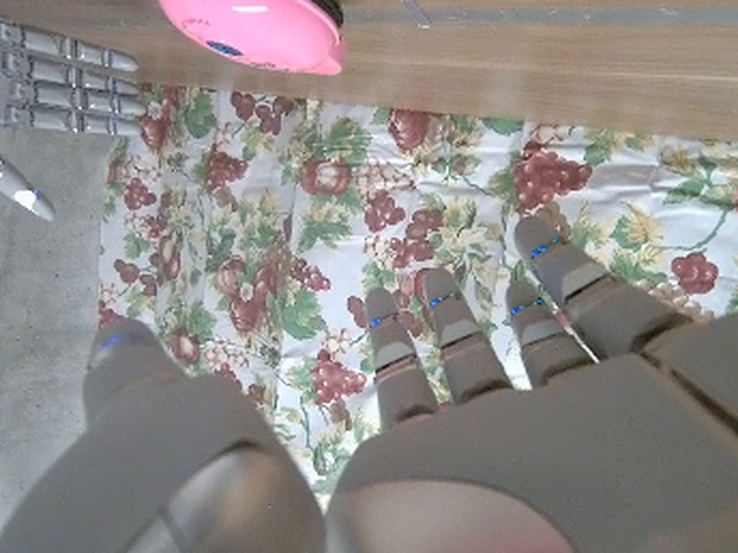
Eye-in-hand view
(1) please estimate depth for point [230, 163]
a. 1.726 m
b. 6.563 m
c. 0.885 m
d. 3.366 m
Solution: c
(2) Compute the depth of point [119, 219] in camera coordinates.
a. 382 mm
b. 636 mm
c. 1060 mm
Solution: c
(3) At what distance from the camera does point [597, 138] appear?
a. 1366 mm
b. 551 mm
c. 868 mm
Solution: b
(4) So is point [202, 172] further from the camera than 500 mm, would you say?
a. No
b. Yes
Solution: b
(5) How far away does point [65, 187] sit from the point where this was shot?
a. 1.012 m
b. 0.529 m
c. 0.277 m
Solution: a
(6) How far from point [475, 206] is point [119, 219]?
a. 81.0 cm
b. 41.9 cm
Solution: a
